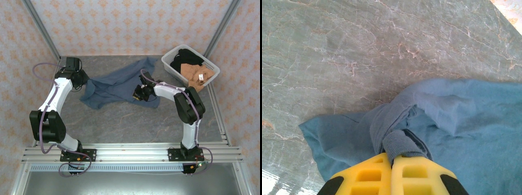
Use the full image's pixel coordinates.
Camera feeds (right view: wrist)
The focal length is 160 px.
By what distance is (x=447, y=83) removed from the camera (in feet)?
0.978

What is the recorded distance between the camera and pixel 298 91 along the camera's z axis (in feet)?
0.735

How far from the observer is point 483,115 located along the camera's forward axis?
12.85 inches

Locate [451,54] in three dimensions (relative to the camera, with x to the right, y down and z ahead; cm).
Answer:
(11.9, -8.5, 30.9)

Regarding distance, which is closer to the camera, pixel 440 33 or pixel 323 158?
pixel 323 158

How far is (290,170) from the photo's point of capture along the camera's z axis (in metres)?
0.219

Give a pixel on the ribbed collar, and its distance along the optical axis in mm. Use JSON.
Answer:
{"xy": [402, 145], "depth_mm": 82}

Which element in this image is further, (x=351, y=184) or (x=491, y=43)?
(x=491, y=43)

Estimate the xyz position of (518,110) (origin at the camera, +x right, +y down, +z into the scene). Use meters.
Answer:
(0.289, 0.028, 0.357)

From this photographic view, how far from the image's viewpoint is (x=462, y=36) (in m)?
0.319

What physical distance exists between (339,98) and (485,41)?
0.321 meters

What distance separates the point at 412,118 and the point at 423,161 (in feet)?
0.664

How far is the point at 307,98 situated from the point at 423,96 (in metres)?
0.183

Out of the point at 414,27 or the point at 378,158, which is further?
the point at 414,27

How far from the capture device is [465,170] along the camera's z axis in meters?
0.312

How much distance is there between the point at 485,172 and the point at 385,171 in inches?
13.84

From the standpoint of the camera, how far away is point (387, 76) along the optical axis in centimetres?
26.7

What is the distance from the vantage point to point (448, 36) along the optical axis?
0.307m
